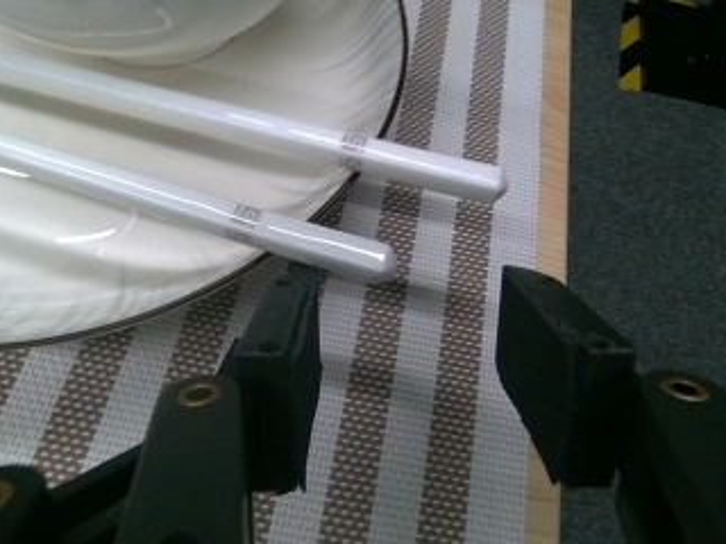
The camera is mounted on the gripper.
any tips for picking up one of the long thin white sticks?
grip gently, it looks smooth and slippery

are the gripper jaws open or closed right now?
The jaws are open with nothing between them.

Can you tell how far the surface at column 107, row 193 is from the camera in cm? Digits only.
13.1

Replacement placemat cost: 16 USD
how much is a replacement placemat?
A replacement placemat costs 16 USD.

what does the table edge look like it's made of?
light wood or wood laminate

